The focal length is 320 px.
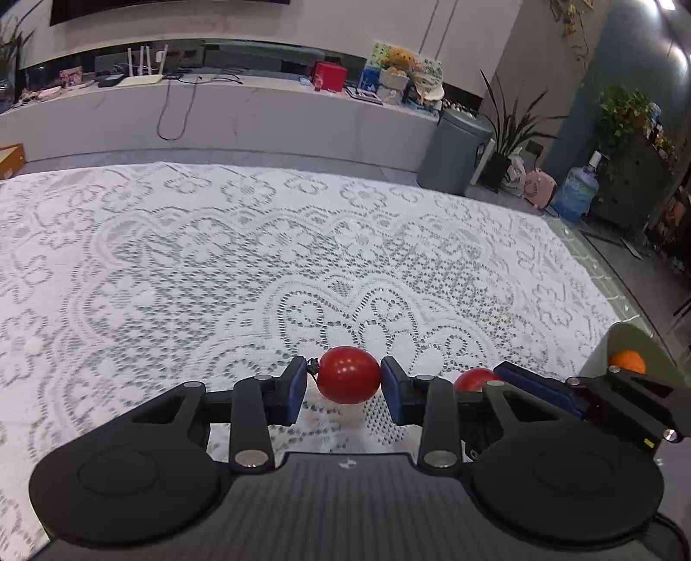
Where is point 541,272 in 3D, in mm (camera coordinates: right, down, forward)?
(267, -22, 384)

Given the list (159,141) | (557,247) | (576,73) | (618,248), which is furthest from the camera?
(618,248)

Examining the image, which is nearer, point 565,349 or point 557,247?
point 565,349

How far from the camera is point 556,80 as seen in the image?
144.7 cm

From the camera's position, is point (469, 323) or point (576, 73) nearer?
point (469, 323)

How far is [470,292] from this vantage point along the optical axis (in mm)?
307

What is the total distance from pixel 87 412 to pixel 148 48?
1.603 metres

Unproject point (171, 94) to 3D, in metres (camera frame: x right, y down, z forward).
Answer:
(-0.722, -0.799, 1.003)

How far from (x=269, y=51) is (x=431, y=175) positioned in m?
1.009

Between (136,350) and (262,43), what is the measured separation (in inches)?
62.49

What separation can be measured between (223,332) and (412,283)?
171mm

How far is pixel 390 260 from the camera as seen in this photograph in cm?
30.8

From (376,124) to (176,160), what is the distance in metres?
0.899

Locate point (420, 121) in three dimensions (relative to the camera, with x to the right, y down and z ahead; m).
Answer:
(0.351, -0.794, 1.364)

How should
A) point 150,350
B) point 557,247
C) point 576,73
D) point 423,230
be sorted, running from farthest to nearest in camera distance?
1. point 576,73
2. point 557,247
3. point 423,230
4. point 150,350

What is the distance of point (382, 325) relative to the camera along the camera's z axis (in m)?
0.248

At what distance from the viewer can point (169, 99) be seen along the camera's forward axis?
3.332 feet

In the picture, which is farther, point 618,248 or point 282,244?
point 618,248

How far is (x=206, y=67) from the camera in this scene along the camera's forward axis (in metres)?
1.179

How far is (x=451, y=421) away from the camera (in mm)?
75

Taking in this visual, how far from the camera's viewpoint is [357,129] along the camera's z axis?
1.344 metres

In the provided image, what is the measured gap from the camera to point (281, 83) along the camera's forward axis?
122.1 cm

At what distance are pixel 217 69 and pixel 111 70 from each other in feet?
1.840
